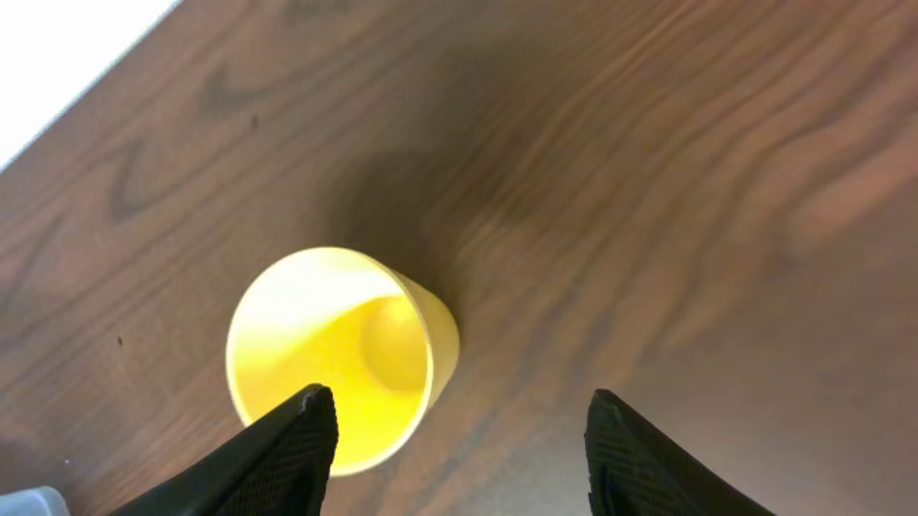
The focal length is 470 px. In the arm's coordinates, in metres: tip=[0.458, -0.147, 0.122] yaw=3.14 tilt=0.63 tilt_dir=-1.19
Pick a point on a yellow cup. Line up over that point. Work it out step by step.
Yellow cup: at (337, 351)
Where the gripper would land: (528, 369)
Offset right in the picture ≈ -0.086 m
Offset up in the picture ≈ 0.008 m
Picture right, in the arm's axes = (cos(yaw), sin(yaw)) = (cos(3.14), sin(3.14)) = (-1.000, 0.002)
Picture up, in the arm's axes = (-sin(yaw), cos(yaw)) = (-0.002, -1.000)
Move = offset right * picture right + offset up * picture up = -0.086 * (-1.000, 0.002) + 0.008 * (-0.002, -1.000) = (0.086, -0.008) m
Goal = tip + move = (0.458, -0.147) + (0.086, -0.008) = (0.544, -0.155) m
Distance to move = sqrt(0.086^2 + (-0.008)^2) = 0.086 m
Lined up to begin with (within 0.02 m)? 0.086 >= 0.02, so no
